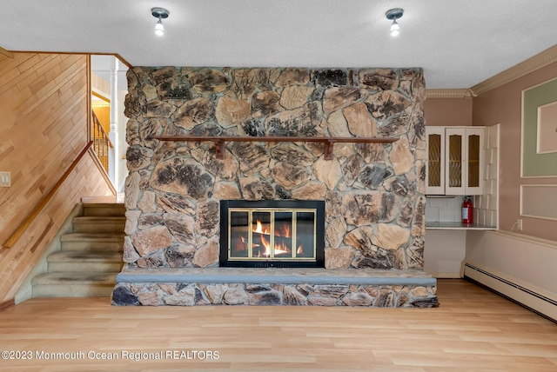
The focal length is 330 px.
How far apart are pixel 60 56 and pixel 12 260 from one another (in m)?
2.54

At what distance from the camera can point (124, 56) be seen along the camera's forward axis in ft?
10.2

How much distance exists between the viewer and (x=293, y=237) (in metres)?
3.37

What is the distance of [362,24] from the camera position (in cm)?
244

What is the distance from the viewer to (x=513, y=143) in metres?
3.47

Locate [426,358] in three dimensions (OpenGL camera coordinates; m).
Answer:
(0.98, -1.15, -2.21)

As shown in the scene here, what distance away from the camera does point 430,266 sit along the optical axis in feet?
13.7

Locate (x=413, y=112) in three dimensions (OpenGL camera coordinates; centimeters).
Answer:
(135, 74, -333)

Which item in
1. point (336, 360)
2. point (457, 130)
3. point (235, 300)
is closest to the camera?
point (336, 360)

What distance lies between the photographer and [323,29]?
2.51 metres

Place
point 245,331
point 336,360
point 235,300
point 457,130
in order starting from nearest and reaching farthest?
point 336,360 < point 245,331 < point 235,300 < point 457,130

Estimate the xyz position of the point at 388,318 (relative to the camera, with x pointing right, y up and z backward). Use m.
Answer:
(0.94, -1.13, -2.84)

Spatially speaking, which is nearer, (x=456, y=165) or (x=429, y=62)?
(x=429, y=62)

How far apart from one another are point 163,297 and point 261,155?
1.64 metres

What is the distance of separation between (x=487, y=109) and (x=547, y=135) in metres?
0.98

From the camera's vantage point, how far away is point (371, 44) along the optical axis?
2.78m

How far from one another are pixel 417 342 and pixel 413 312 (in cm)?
58

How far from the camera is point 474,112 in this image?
13.6 feet

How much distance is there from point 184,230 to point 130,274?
0.62 m

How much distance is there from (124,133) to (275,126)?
5.74m

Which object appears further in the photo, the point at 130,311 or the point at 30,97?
the point at 30,97

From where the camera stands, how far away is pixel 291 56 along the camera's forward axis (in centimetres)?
304

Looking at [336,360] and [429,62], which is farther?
[429,62]
